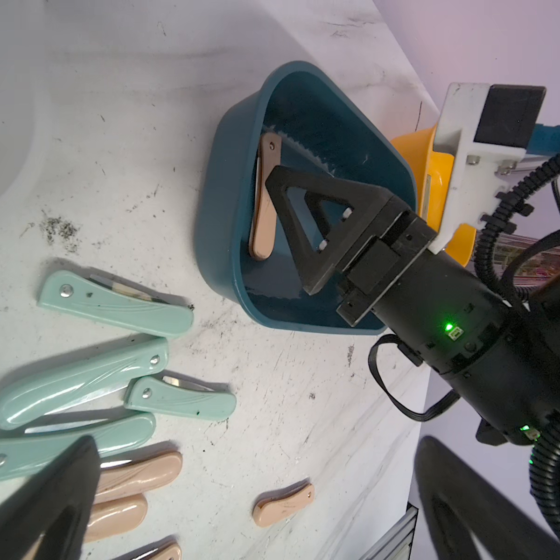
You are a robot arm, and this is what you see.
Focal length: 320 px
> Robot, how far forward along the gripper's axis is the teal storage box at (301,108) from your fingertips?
20.4 centimetres
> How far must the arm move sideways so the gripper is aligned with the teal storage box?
right 3.1 centimetres
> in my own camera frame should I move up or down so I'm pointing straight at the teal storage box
up
